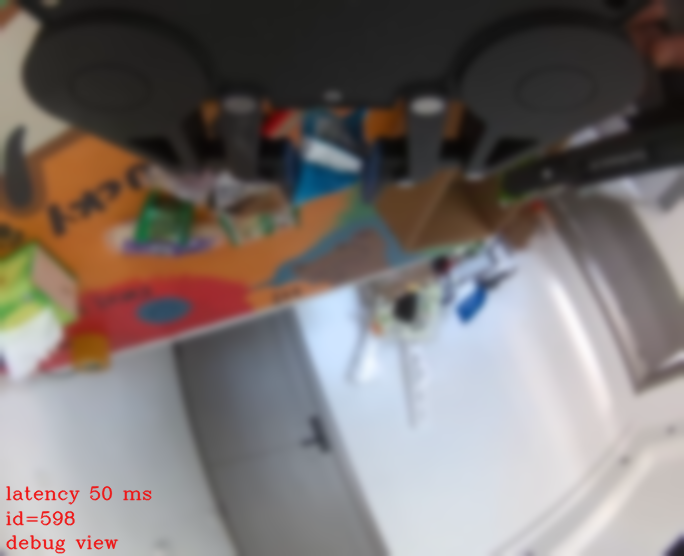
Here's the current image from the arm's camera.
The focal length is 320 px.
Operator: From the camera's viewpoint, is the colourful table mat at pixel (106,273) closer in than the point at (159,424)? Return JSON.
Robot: {"estimate": true}
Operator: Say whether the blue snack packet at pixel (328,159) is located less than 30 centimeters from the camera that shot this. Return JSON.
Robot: {"estimate": true}
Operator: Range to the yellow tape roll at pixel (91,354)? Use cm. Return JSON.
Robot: {"estimate_cm": 41.7}
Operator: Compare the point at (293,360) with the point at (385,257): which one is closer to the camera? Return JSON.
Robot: {"estimate": "point at (385,257)"}
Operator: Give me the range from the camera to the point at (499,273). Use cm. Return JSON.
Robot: {"estimate_cm": 208.6}
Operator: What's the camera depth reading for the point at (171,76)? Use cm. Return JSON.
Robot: {"estimate_cm": 4.5}
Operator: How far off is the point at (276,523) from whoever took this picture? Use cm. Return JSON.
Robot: {"estimate_cm": 145.2}
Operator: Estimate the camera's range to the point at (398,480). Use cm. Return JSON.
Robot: {"estimate_cm": 161.4}
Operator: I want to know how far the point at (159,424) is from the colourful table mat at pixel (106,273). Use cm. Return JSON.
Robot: {"estimate_cm": 134.1}
